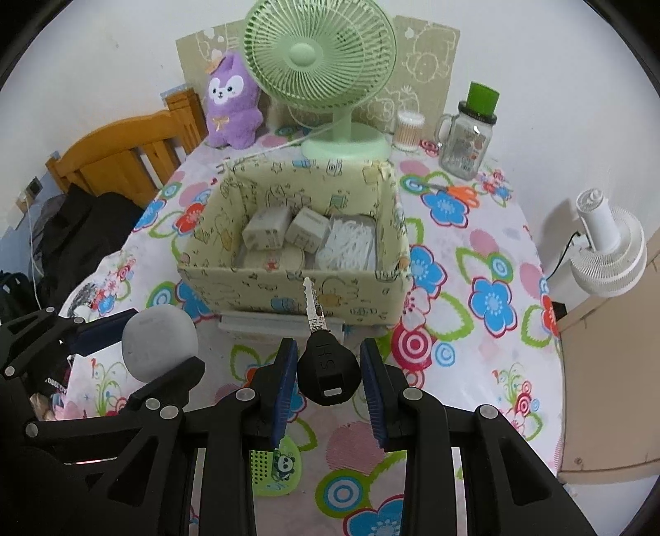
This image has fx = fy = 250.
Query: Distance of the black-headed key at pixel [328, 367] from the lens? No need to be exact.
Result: around 114 millimeters
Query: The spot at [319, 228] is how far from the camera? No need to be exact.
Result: around 290 millimeters
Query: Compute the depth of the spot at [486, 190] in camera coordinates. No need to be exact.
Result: around 392 millimeters
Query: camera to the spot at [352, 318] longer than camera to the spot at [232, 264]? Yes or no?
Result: no
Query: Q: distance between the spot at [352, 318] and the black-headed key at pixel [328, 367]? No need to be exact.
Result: around 129 millimeters
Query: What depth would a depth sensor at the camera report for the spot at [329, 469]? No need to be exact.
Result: around 194 millimeters
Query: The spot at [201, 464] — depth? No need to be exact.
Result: around 186 millimeters
